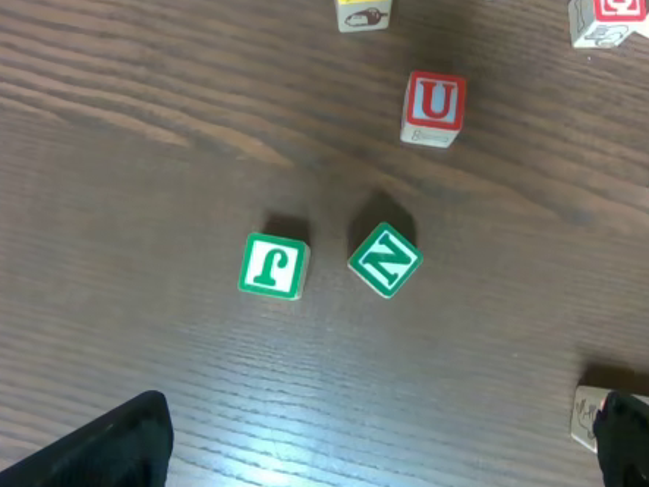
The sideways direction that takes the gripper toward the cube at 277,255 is left.
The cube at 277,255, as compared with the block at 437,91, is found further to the left in the image.
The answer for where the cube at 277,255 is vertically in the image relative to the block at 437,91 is down.
